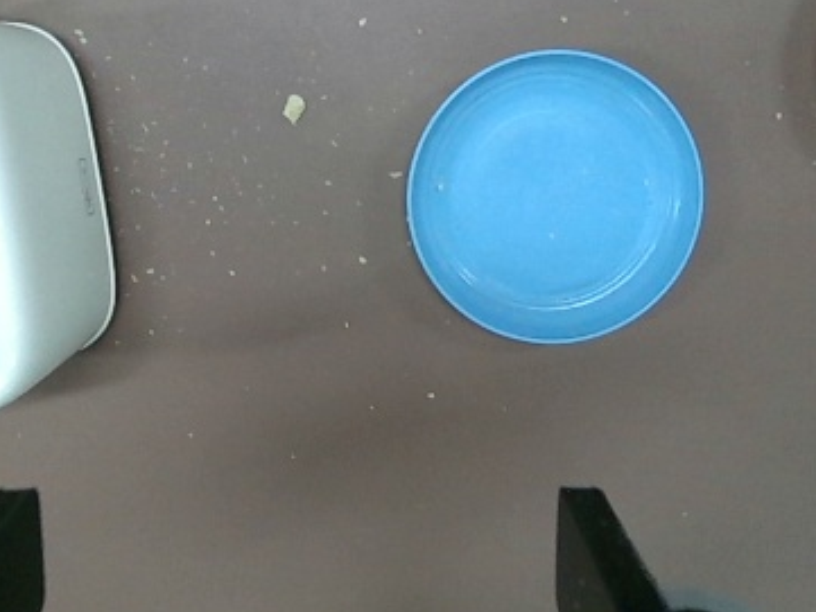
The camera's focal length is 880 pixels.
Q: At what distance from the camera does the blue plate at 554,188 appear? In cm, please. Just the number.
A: 60.2
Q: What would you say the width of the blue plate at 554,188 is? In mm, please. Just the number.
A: 197
